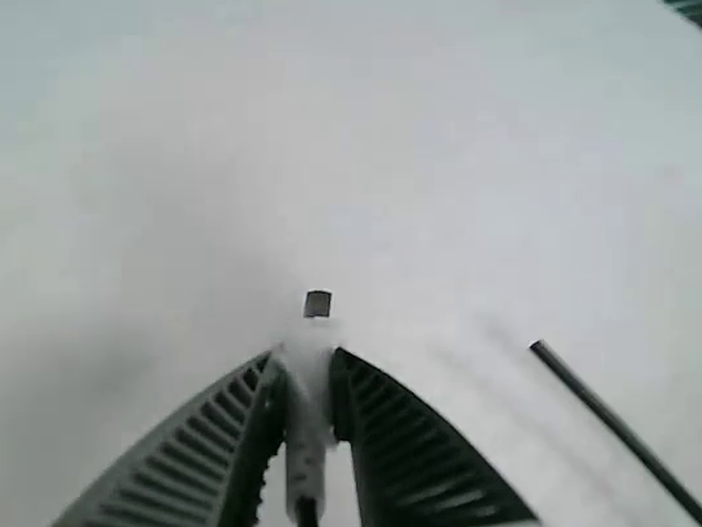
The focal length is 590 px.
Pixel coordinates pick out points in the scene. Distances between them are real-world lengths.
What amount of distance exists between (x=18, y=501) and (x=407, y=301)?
5.83 inches

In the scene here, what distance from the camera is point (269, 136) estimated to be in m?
0.268

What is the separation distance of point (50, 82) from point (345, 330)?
17.5cm

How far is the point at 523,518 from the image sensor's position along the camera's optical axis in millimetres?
85

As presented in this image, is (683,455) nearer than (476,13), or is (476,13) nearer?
(683,455)

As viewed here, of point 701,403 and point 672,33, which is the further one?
point 672,33

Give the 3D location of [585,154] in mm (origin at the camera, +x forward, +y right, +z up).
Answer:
(301, 116, 54)

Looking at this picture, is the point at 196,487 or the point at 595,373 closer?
the point at 196,487

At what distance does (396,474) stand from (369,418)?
0.050 feet

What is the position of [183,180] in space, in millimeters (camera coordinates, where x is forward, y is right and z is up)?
(246, -71, 35)

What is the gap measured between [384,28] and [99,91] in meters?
0.157

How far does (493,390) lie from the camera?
0.749 feet

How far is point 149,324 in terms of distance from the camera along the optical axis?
8.36 inches

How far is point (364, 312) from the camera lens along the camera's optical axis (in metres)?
0.232

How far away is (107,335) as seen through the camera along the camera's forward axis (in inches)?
8.16

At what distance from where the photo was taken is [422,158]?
0.278m

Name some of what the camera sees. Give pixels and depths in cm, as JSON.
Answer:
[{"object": "white two-prong plug", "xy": [305, 420], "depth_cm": 12.4}, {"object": "dark prong", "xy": [319, 305], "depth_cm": 14.5}]

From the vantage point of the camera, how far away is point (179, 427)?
0.100m
